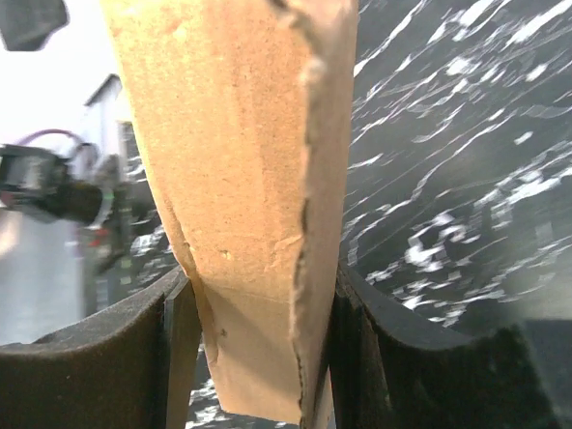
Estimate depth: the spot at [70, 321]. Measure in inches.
21.6 in

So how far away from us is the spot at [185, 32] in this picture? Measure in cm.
7.0 cm

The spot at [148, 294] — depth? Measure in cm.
10.4 cm

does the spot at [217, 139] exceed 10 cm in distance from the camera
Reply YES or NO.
NO

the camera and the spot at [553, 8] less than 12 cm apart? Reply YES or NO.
NO

